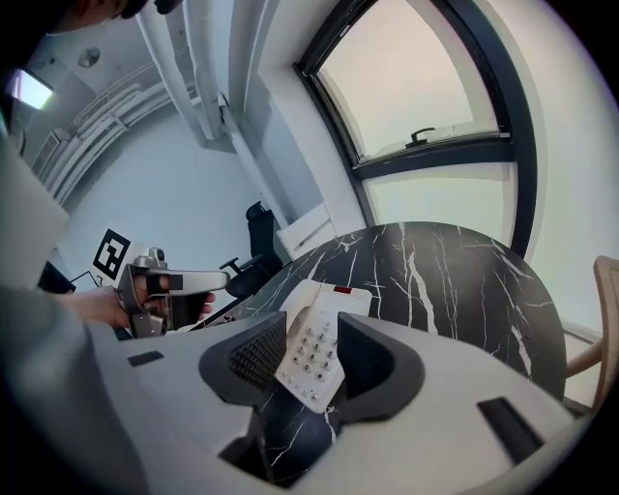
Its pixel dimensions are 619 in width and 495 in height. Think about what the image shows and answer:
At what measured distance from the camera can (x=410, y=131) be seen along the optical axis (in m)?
0.480

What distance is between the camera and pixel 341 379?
0.499ft

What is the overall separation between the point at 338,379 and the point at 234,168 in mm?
1773

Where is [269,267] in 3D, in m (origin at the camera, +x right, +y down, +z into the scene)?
(-0.369, 0.181, 1.223)

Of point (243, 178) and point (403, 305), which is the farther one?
point (243, 178)

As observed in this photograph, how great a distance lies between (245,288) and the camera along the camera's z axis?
1.151m

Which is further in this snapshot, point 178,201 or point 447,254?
point 178,201

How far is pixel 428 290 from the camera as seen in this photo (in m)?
0.222

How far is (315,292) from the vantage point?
0.893ft

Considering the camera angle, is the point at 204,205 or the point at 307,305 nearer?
the point at 307,305

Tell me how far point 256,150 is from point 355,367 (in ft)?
5.042

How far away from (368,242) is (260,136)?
1.224 metres

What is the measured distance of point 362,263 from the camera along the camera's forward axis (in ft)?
1.290

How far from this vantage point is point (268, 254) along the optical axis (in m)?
1.348

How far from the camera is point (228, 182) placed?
134.6cm

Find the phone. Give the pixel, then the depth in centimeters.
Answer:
[314,361], 18.2 centimeters

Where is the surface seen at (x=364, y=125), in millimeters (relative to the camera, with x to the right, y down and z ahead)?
(283, -665, 645)
